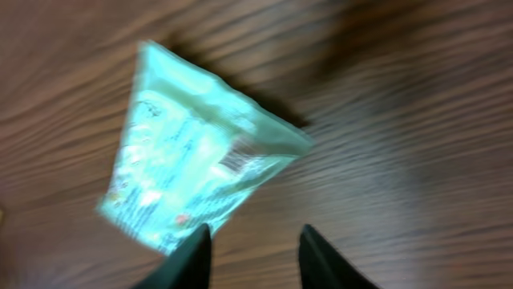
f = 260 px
- aligned with the packet within 1 cm? Reply YES or NO.
- NO
- How far to go forward till I'm level with the packet?
- Around 4.1 cm to go.
